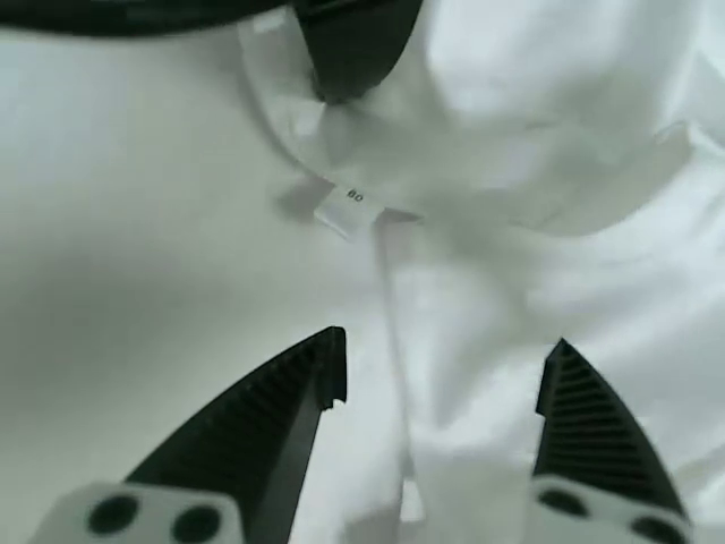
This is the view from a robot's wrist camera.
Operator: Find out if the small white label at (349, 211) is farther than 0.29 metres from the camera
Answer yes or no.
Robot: No.
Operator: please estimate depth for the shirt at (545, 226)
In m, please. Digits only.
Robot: 0.160
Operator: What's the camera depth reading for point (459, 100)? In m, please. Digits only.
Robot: 0.155
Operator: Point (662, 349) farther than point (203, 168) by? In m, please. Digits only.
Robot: 0.025
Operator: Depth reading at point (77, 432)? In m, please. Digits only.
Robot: 0.142
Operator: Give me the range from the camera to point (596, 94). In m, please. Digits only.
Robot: 0.161
